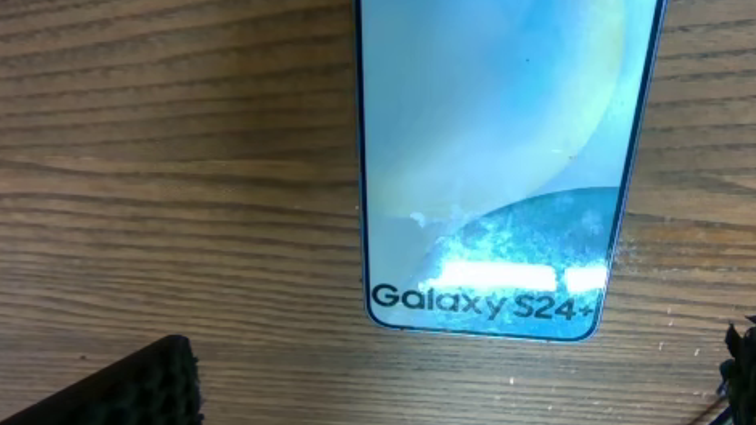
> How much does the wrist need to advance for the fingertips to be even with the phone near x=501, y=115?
61 mm
